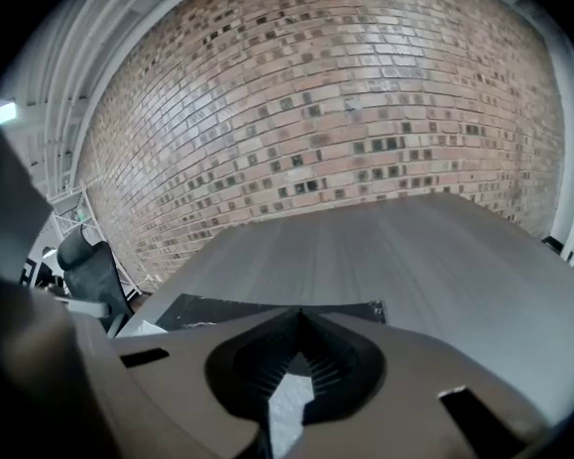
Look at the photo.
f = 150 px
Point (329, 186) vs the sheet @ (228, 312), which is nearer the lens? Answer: The sheet @ (228, 312) is the nearer one.
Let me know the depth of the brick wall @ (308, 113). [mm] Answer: Roughly 500 millimetres.
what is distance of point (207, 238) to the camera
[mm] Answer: Point (207, 238) sits about 895 millimetres away.
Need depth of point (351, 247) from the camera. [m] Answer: Somewhere near 0.349 metres.
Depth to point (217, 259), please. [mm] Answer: I'd estimate 498 millimetres.
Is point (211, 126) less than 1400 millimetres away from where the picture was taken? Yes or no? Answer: yes
